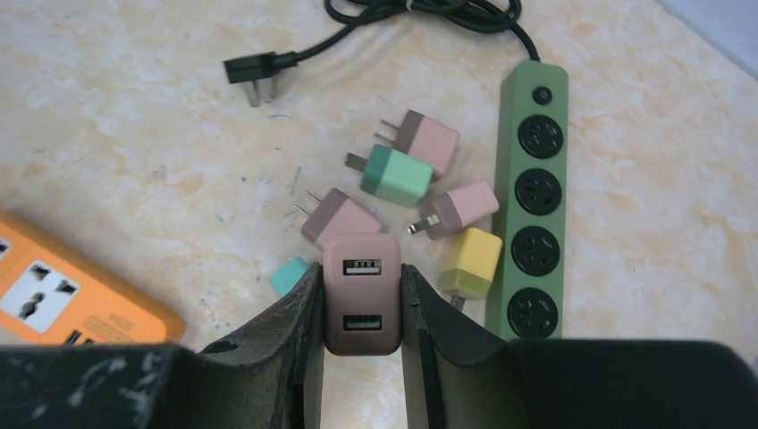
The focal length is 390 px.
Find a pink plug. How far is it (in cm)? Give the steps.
Pixel: (467, 203)
Edge pixels: (408, 230), (493, 194)
Span in the image = sqrt((493 - 408)^2 + (230 - 194)^2) = 92 px
True span: about 6.5 cm
Depth = focal length * true span / span in the image = 390 * 6.5 / 92 = 27.6 cm
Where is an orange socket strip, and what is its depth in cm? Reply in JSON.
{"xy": [70, 304], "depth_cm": 23.5}
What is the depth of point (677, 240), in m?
0.326
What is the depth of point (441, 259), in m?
0.299
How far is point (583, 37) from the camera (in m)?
0.358
